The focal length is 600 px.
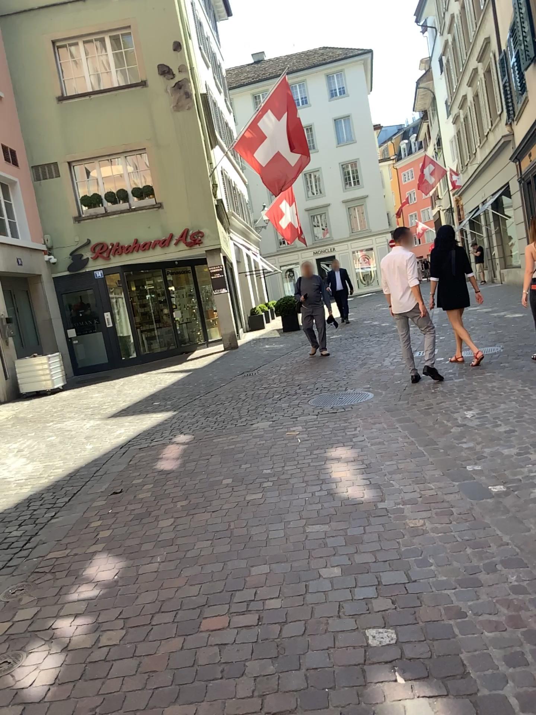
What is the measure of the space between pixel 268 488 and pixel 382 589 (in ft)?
5.11

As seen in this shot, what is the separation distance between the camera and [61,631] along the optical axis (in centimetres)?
266

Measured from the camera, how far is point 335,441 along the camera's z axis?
4820 millimetres

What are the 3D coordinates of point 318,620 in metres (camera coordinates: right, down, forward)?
(0.20, 1.06, 2.39)

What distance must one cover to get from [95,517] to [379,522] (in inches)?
79.0

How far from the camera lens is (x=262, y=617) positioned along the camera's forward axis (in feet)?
8.13

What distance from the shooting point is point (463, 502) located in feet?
10.9

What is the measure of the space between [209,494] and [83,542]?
0.88 meters

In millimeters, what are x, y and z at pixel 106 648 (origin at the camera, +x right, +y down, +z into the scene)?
(-671, 1204, 2455)

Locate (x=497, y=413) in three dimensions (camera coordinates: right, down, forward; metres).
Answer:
(1.85, 0.47, 4.84)

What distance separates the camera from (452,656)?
2.06 meters

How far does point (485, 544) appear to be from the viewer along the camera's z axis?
9.18 feet

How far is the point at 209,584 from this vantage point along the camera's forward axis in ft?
9.32

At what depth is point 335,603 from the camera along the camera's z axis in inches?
98.3

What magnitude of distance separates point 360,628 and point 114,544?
5.83 feet

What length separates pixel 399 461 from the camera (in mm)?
4145
